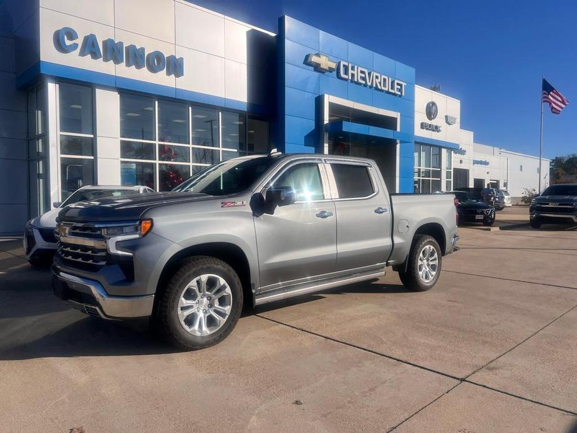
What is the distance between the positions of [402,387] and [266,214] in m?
2.12

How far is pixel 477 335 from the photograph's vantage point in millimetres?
4898

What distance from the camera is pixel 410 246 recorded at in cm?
658

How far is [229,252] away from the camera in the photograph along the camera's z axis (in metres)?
4.68

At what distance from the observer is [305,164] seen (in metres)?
5.53

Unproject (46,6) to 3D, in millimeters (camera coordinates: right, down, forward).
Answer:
(-6565, -5693, 12711)

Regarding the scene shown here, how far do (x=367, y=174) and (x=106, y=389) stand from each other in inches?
161

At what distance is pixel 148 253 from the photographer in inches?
159

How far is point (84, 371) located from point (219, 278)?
1.39 meters

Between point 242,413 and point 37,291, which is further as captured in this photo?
point 37,291

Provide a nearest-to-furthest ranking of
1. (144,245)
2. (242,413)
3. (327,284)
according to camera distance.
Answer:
(242,413) < (144,245) < (327,284)

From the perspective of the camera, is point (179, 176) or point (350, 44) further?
point (350, 44)

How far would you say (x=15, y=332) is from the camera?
5.08m

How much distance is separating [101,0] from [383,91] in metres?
13.3

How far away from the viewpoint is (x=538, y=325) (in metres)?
5.27

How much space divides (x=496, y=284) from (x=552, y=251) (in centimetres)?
511

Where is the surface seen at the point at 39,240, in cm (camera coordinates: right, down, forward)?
(-447, 43, 841)

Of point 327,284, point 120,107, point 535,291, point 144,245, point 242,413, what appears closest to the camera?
point 242,413

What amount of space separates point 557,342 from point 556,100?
28468 mm

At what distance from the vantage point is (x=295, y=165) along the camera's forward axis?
541cm

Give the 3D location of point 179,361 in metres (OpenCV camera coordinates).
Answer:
(-0.97, 1.30, 4.19)

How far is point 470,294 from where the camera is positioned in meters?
6.80
